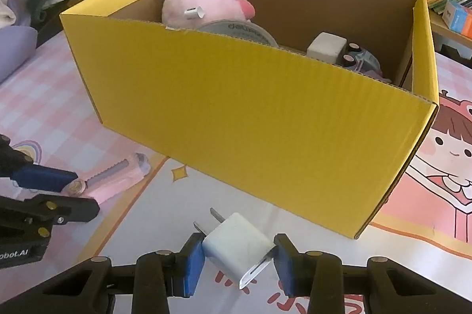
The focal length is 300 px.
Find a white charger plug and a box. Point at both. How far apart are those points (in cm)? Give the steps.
White charger plug: pixel (237, 246), depth ≈ 13.1 cm
Box: pixel (318, 139), depth ≈ 13.6 cm
Offset across the image ≈ 6.2 cm
Depth offset = 13.6 - 13.1 = 0.5 cm
Total distance = sqrt(offset across the image^2 + depth offset^2) = sqrt(6.2^2 + 0.5^2) = 6.2 cm
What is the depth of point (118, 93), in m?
0.199
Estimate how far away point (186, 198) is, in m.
0.209
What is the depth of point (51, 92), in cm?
30.1
